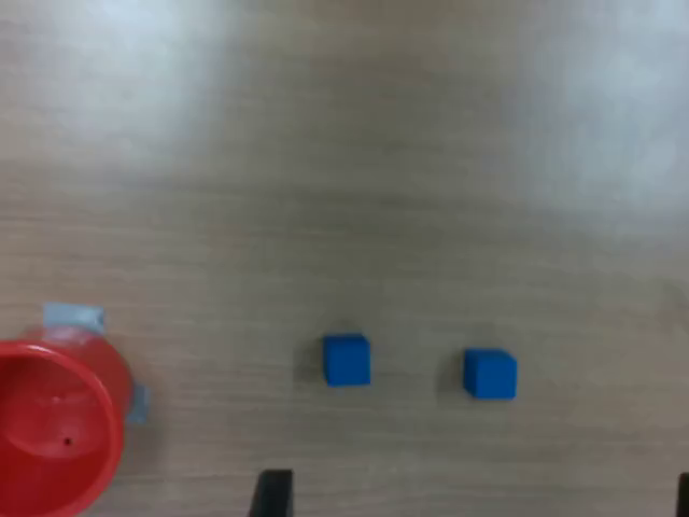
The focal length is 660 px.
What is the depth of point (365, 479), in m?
0.42
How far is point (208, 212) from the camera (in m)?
0.39
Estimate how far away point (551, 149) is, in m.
0.42
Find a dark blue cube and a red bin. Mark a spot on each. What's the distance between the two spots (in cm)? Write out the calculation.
Dark blue cube: pixel (346, 350), depth ≈ 38.5 cm
Red bin: pixel (66, 381), depth ≈ 38.5 cm
Offset across the image ≈ 16.3 cm
Depth offset = 38.5 − 38.5 = 0.0 cm
Distance = √(offset across the image² + depth offset²) = √(16.3² + 0.0²) = 16.3 cm
